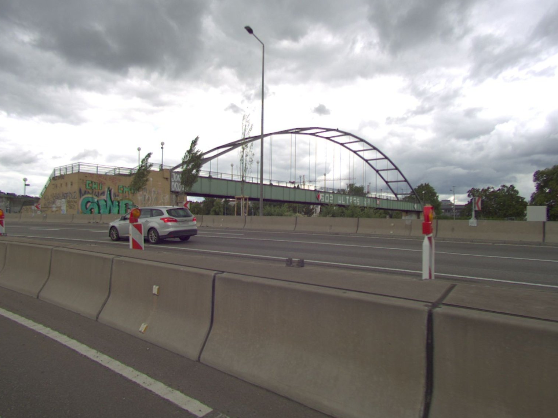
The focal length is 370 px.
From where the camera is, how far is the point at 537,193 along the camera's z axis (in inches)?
3261

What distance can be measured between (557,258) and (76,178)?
113 ft

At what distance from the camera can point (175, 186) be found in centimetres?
4076

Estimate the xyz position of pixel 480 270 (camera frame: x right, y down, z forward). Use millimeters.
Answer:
(4304, 1292, 8193)

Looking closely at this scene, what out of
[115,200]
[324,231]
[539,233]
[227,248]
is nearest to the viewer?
[227,248]

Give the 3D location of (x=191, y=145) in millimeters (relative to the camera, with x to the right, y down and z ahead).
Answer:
(-6722, -4721, 27626)

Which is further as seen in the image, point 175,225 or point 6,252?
point 175,225

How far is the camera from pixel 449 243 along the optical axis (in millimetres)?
13779

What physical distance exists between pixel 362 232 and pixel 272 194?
37.2 meters

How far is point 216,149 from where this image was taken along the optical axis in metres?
52.5

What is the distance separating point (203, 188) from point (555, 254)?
123ft

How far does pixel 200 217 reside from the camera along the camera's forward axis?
1323 cm

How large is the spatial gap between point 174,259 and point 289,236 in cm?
780

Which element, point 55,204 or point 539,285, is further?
point 55,204

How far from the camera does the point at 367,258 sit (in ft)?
33.2

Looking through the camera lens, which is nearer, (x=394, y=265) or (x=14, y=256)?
(x=14, y=256)

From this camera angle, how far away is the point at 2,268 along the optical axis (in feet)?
23.1

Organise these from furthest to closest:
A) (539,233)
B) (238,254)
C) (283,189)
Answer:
(283,189) > (539,233) > (238,254)

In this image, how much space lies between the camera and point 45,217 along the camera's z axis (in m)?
31.3

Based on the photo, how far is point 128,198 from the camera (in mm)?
35969

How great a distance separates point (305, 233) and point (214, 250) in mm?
7193

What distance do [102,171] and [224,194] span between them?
16.1 meters

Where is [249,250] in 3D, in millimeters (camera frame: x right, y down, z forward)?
(-1015, 1342, 12266)
